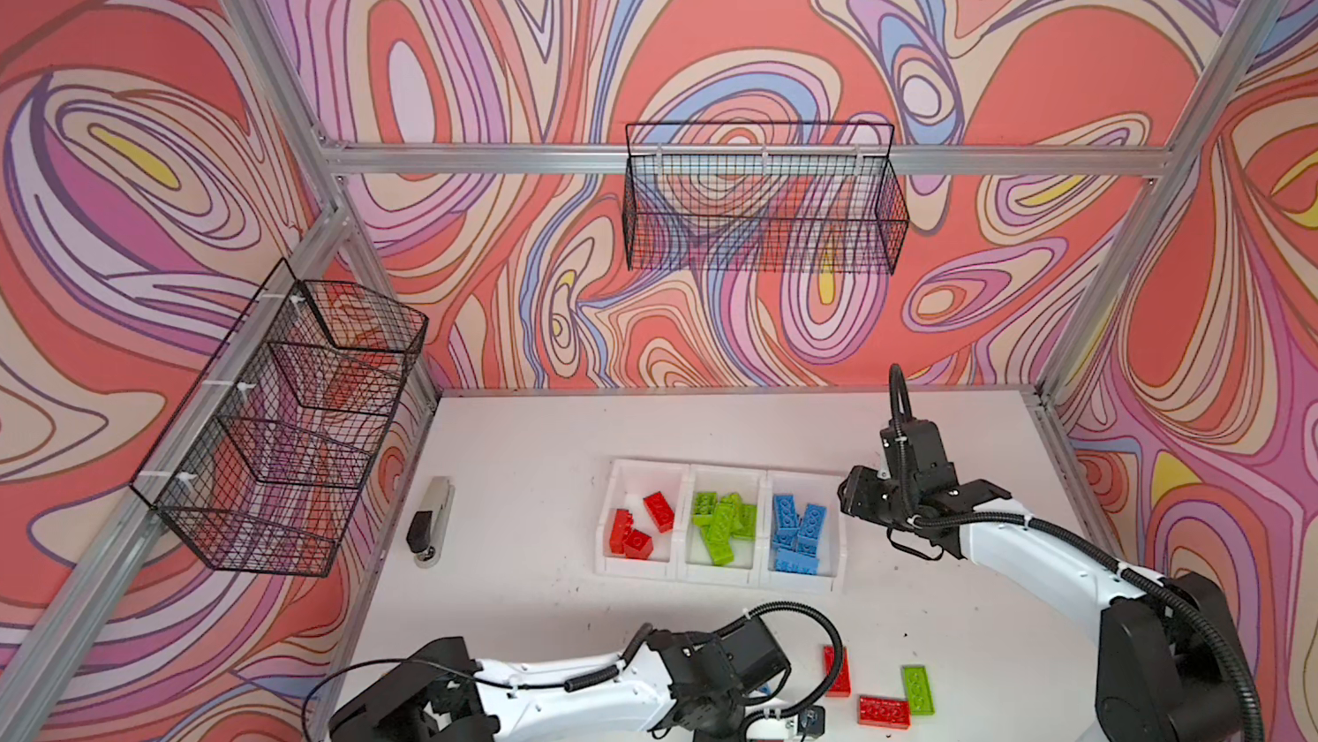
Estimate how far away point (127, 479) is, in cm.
58.6
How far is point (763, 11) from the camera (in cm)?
82.0
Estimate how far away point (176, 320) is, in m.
0.681
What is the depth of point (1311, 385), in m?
0.721
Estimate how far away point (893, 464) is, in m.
0.743
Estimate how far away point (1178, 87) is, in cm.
87.1
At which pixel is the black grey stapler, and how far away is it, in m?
(425, 533), 0.982 m
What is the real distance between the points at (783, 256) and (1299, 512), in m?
0.762
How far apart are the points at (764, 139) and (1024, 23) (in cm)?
35.6
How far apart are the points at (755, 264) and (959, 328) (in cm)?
39.9
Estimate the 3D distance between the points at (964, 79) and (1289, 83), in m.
0.366
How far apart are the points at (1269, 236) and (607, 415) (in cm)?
100.0
